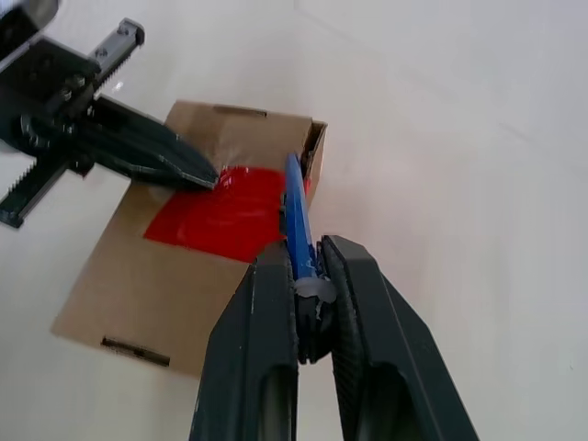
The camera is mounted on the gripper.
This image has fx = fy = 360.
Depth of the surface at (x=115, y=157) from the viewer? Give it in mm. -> The z-distance from the camera to the surface at (x=115, y=157) is 171 mm.
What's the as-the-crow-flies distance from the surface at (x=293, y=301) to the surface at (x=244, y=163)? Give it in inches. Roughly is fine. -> The surface at (x=293, y=301) and the surface at (x=244, y=163) sit about 5 in from each other.
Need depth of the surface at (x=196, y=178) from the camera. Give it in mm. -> The surface at (x=196, y=178) lies at roughly 174 mm from the camera.
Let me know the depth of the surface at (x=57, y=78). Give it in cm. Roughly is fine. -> The camera sees the surface at (x=57, y=78) at a depth of 15 cm.
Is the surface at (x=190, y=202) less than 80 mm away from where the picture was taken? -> No
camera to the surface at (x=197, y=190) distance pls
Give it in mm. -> The surface at (x=197, y=190) lies at roughly 181 mm from the camera.
